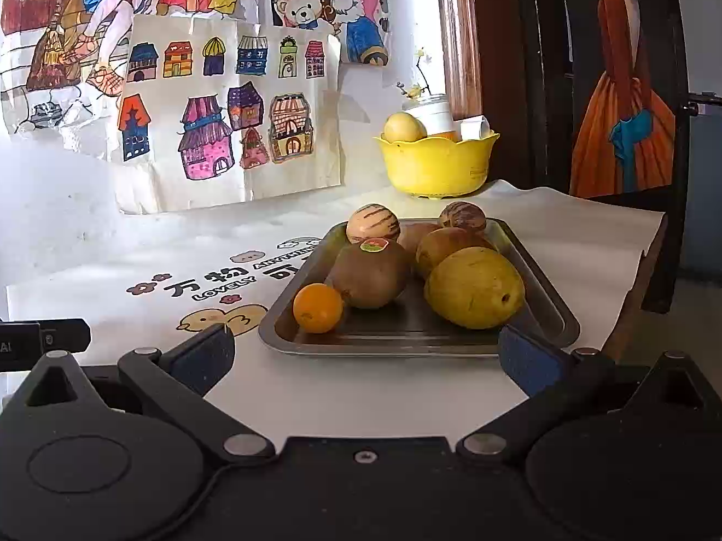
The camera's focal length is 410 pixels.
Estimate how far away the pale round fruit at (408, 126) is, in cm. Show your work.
True span ≈ 6.3 cm
Edge pixels: (383, 128), (424, 125)
Span in pixels = sqrt((424 - 383)^2 + (128 - 125)^2) = 41 px
Depth = focal length * true span / span in pixels = 410 * 6.3 / 41 = 63.0 cm
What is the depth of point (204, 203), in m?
0.514
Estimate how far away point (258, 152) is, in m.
0.567
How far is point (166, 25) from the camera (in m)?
0.428
